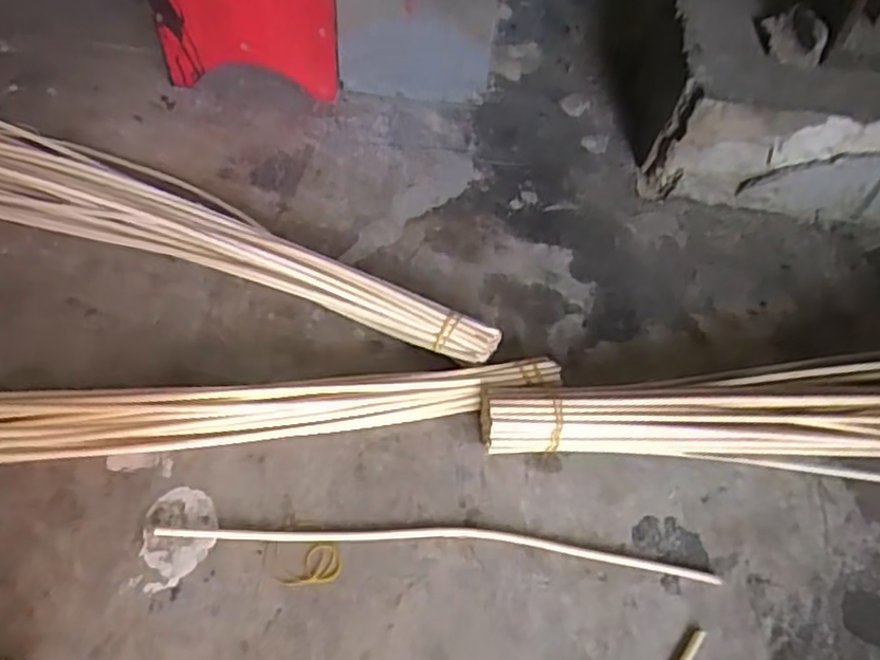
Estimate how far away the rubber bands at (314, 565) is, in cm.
58.5
